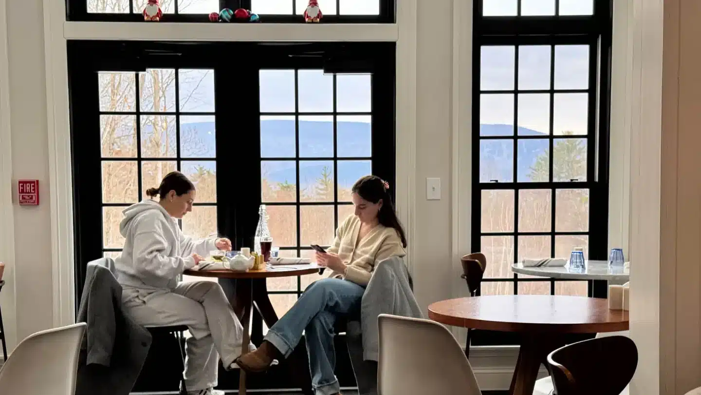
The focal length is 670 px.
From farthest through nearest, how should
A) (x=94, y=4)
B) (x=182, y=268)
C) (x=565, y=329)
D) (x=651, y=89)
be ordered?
1. (x=94, y=4)
2. (x=182, y=268)
3. (x=565, y=329)
4. (x=651, y=89)

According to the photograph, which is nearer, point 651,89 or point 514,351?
point 651,89

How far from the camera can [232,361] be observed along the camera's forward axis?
12.0 ft

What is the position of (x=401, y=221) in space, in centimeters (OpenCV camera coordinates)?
(33, 15, 429)

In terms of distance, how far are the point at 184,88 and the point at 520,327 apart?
107 inches

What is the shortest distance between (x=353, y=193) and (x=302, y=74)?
3.02 ft

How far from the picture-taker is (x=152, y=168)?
429 cm

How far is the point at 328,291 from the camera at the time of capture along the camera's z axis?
142 inches

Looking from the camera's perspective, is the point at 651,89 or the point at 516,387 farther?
the point at 516,387

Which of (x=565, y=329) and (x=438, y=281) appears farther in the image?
(x=438, y=281)

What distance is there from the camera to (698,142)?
185 centimetres

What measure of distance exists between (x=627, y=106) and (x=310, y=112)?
2037 millimetres

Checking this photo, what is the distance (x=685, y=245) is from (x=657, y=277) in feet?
0.38

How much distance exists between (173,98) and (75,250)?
1.14 metres

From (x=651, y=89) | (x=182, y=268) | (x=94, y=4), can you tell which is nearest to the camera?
(x=651, y=89)

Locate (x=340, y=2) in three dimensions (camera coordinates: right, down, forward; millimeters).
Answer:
(-68, -1266, 4324)

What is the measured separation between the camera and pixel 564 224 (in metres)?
4.43

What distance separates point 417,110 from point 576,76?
3.62 feet

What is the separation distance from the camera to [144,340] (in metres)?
3.39

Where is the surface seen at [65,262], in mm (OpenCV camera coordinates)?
(-1776, 405, 4148)

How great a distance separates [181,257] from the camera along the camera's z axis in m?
3.74

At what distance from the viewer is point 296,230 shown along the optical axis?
4.36 metres

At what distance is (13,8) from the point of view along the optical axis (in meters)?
4.09
